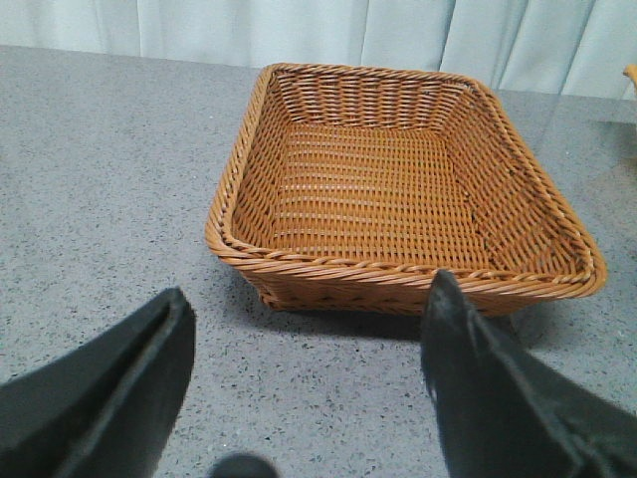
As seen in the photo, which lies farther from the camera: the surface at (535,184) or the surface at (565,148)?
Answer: surface at (565,148)
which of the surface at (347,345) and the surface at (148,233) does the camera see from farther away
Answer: surface at (148,233)
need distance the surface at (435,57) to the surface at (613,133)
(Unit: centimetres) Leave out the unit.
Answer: 25.4
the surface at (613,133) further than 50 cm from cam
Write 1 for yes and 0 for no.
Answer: 1
